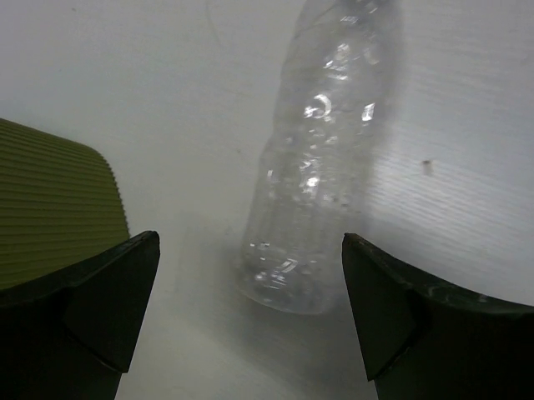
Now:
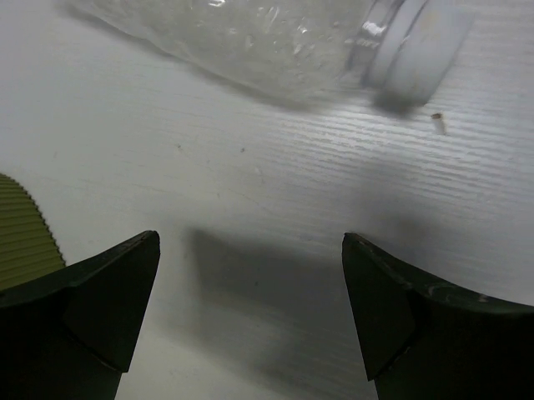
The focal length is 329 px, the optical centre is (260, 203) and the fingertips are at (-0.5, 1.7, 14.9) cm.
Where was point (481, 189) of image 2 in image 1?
[448, 217]
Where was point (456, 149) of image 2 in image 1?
[436, 187]
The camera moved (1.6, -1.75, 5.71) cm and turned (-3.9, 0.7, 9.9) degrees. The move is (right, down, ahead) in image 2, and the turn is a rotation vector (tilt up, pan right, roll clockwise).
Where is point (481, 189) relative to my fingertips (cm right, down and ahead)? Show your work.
Match in image 1: (448, 217)
Lens distortion: small
Corrected for the turn = (448, 217) rotated by (3.9, -0.7, -9.9) degrees = (441, 163)
Disparity in x = 441 − 481 = -40 px
Pixels from centre = 441 − 260 = 181 px
Depth = (focal length × move right − pixels from centre × move ahead) / disparity = (329 × 1.6 − 181 × 5.71) / (-40) = (526.4 − 1033.51) / (-40) = -507.11 / (-40) = 12.7 cm
Right of the camera = (x − centre x) × depth / focal length = (481 − 260) × 12.7 / 329 = 8.5 cm
Down from the camera = (y − centre y) × depth / focal length = (189 − 203) × 12.7 / 329 = -0.5 cm
From the fingertips = (right, down, depth) − fingertips = (8.5, -0.5, 12.7) − (-0.5, 1.7, 14.9) = (9.0, -2.2, -2.2) cm
Would the fingertips close on that exact spot? no
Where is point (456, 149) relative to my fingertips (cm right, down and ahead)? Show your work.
Match in image 1: (436, 187)
Lens distortion: small
Corrected for the turn = (436, 187) rotated by (3.9, -0.7, -9.9) degrees = (425, 135)
Disparity in x = 425 − 456 = -31 px
Pixels from centre = 425 − 260 = 165 px
Depth = (focal length × move right − pixels from centre × move ahead) / disparity = (329 × 1.6 − 165 × 5.71) / (-31) = (526.4 − 942.15) / (-31) = -415.75 / (-31) = 13.4 cm
Right of the camera = (x − centre x) × depth / focal length = (456 − 260) × 13.4 / 329 = 8.0 cm
Down from the camera = (y − centre y) × depth / focal length = (149 − 203) × 13.4 / 329 = -2.2 cm
From the fingertips = (right, down, depth) − fingertips = (8.0, -2.2, 13.4) − (-0.5, 1.7, 14.9) = (8.5, -3.9, -1.5) cm
Would the fingertips close on that exact spot? no
